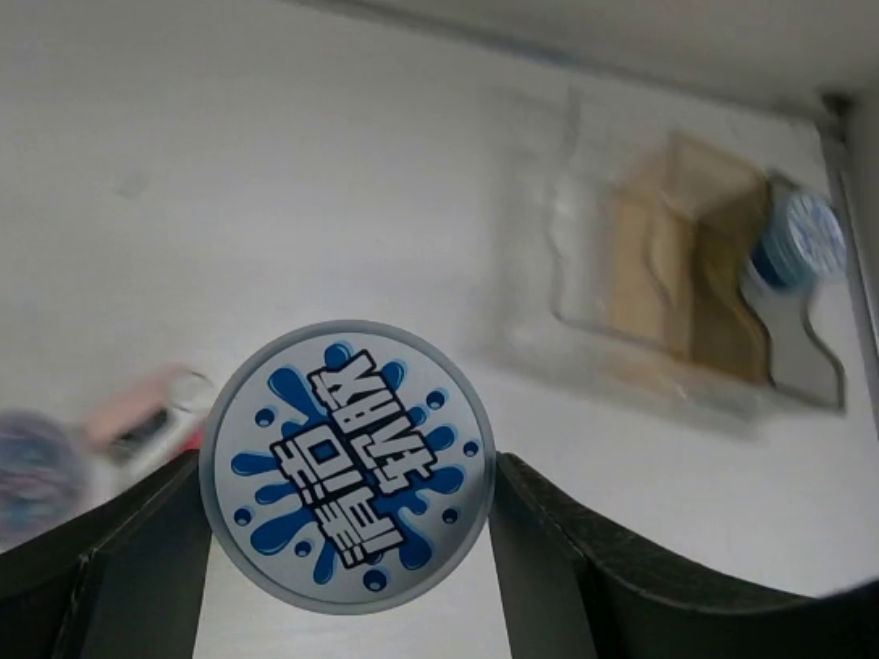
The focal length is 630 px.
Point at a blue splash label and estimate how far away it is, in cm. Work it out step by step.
Pixel: (349, 451)
Opposite edges: (212, 468), (492, 468)
Size in the image = 492 - 212 = 280 px
True size ≈ 5.8 cm
Distance from the camera = focal length × true size / size in the image = 630 × 5.8 / 280 = 13.1 cm
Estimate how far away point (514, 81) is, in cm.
45.7
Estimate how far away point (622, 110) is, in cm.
48.9
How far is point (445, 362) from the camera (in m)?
0.13
